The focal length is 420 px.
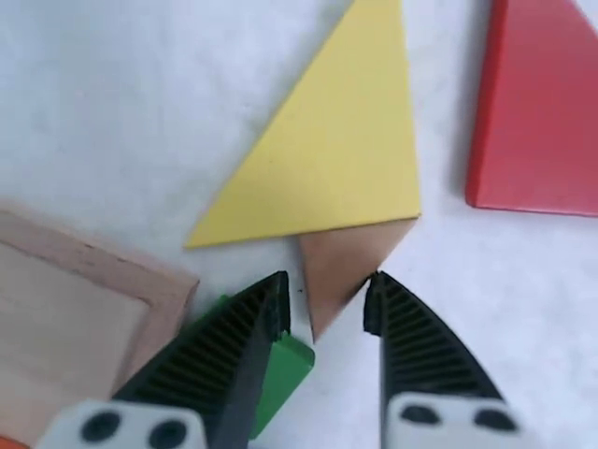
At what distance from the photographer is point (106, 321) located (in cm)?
14.4

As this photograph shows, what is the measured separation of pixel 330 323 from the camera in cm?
13.5

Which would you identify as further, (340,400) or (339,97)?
(340,400)

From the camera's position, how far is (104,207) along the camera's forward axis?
0.14 m

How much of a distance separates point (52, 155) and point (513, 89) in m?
0.14

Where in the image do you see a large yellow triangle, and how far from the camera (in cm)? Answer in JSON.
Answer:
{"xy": [336, 159], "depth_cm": 12.3}

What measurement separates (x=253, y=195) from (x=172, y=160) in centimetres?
2.9

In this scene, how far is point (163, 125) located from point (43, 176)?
0.145ft

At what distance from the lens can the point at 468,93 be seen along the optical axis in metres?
0.12

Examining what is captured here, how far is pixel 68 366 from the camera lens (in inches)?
5.91

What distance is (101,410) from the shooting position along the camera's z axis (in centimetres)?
7.5

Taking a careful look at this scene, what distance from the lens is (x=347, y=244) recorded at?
12.8 cm

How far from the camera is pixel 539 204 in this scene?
0.12 metres

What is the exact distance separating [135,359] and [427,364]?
4.03 inches

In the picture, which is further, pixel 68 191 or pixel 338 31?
pixel 68 191

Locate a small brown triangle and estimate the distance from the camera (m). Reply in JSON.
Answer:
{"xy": [338, 267], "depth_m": 0.130}

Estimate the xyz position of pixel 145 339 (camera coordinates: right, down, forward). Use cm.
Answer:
(-5.0, 4.0, 14.3)

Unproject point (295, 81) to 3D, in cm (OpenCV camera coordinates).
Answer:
(0.1, -4.0, 12.4)

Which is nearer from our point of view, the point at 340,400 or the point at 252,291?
the point at 252,291
